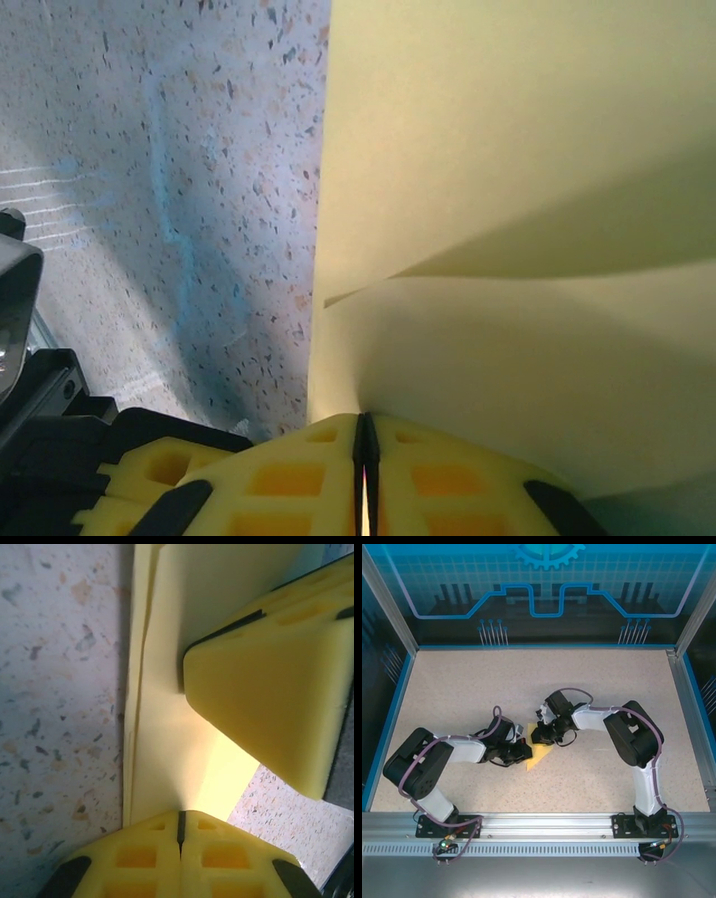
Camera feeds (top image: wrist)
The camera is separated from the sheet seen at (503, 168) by 5.6 centimeters.
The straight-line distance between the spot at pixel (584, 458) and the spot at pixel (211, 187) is 10.1 centimeters.
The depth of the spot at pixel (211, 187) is 11.4 centimeters.
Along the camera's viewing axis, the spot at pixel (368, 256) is 7.8 centimeters out.
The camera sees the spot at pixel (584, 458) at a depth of 6.0 centimeters.
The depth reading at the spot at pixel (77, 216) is 22.3 centimeters.
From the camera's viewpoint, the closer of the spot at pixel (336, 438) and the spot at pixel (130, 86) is the spot at pixel (336, 438).
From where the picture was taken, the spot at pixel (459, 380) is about 7.2 centimeters away.
